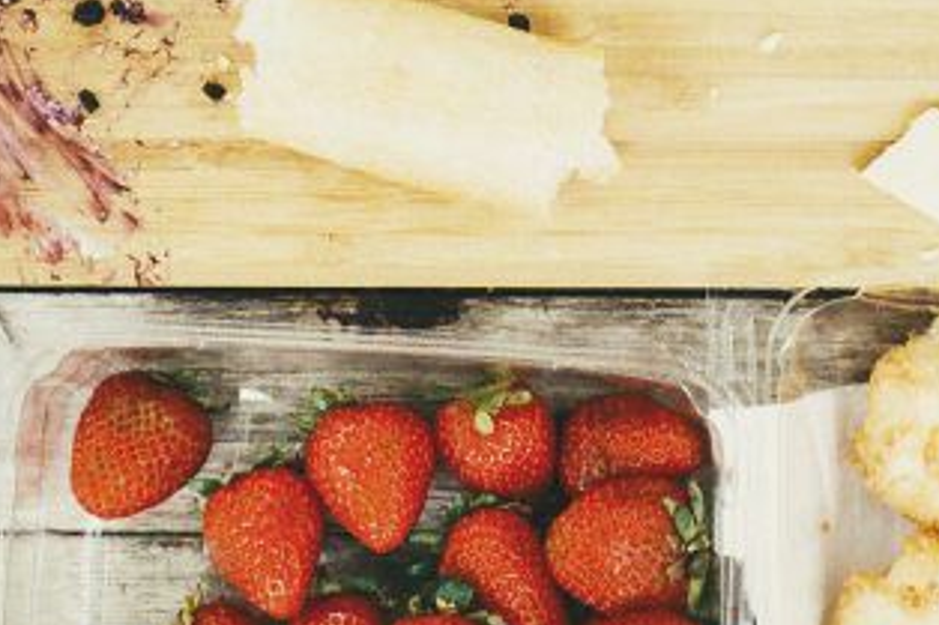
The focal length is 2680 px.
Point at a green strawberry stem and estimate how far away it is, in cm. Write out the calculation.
Location: (695, 545)
Opposite edges: (689, 482), (701, 614)
Size in the image = √((701 − 689)² + (614 − 482)²) = 133 px
True size ≈ 3.3 cm
Distance from the camera = focal length × true size ÷ size in the image = 2680 × 3.3 ÷ 133 = 66.5 cm
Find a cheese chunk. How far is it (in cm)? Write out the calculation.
Location: (420, 94)
Opposite edges: (237, 37), (611, 148)
Size in the image = √((611 − 237)² + (148 − 37)²) = 390 px
True size ≈ 9.1 cm
Distance from the camera = focal length × true size ÷ size in the image = 2680 × 9.1 ÷ 390 = 62.5 cm
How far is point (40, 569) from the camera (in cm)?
69.2
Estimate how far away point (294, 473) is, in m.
0.680
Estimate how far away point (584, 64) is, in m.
0.630
